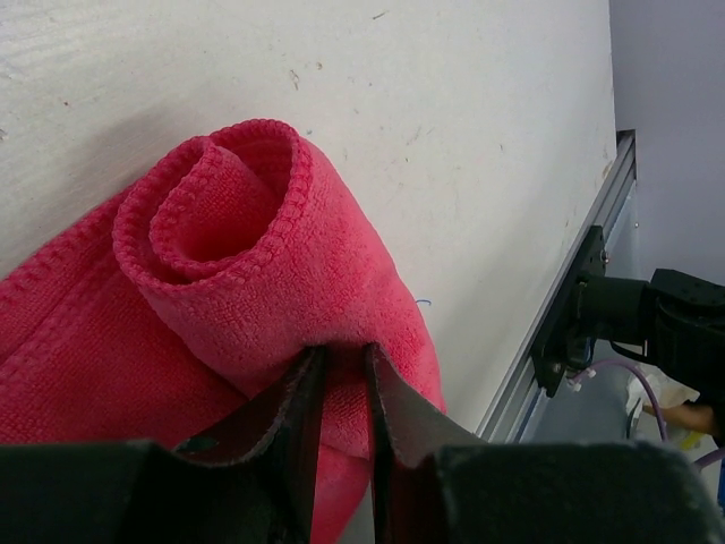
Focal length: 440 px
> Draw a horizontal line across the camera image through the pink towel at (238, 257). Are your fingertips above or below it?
below
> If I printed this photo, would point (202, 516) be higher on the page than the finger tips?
no
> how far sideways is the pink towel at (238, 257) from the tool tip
2 centimeters left
